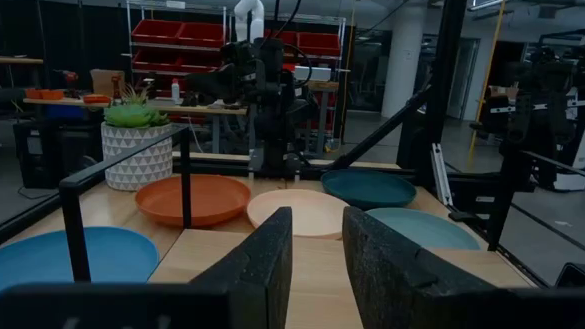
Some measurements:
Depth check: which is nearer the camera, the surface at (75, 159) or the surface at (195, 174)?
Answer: surface at (195, 174)
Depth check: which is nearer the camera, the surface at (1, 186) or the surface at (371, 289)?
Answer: surface at (371, 289)
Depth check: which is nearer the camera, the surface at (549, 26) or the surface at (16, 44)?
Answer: surface at (16, 44)
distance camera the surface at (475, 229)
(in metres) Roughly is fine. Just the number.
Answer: 0.6
